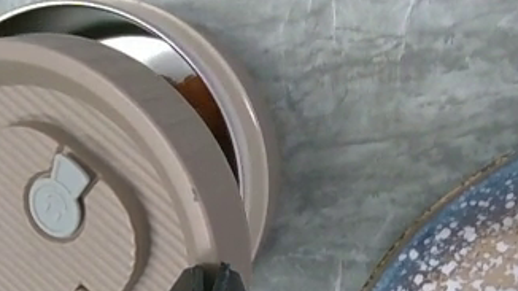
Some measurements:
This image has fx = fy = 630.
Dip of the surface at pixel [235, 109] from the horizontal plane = 79 deg
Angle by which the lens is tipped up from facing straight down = 12 deg
